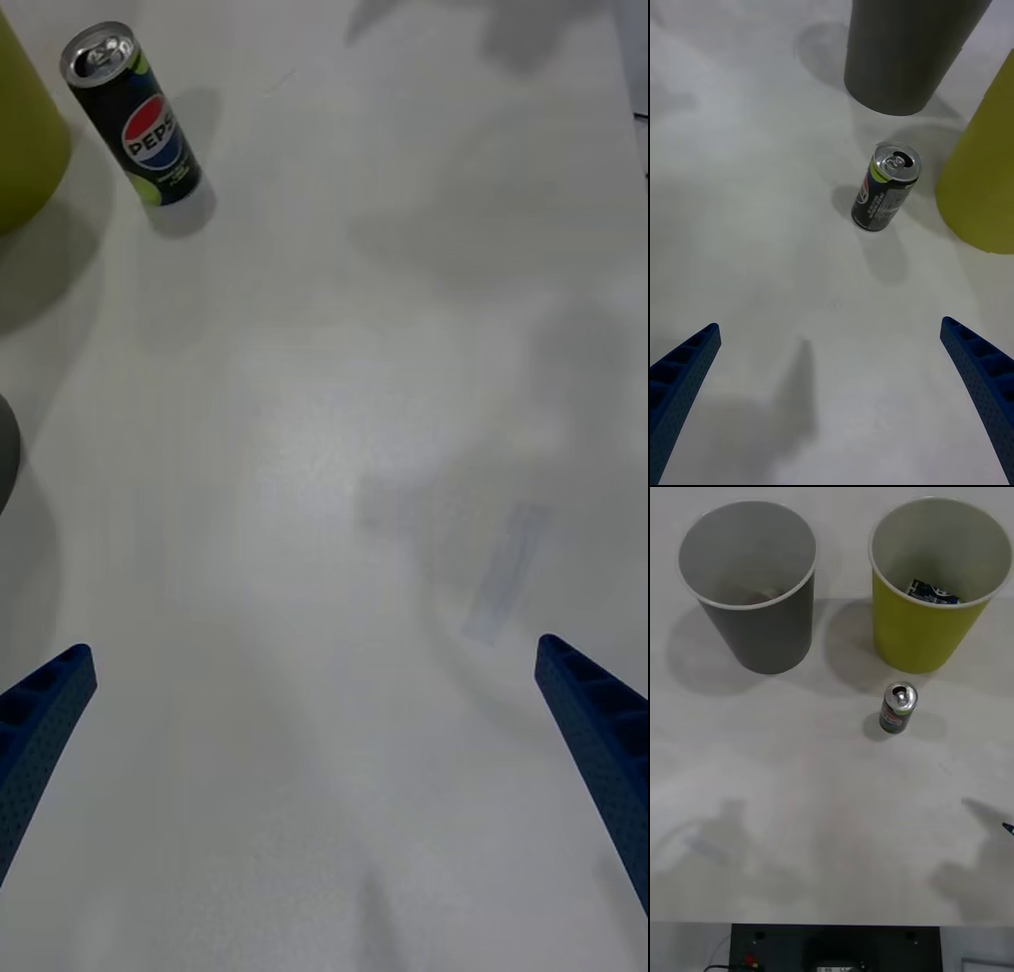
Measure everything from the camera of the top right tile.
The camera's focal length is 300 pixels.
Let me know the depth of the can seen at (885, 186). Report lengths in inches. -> Maybe 11.8in.
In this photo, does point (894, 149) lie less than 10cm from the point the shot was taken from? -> No.
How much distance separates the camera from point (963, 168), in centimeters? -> Depth: 34.6cm.
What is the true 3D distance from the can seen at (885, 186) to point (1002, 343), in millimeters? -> It comes to 226mm.
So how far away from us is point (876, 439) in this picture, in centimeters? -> Point (876, 439) sits about 26.8cm away.
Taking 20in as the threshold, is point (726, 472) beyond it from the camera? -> No.
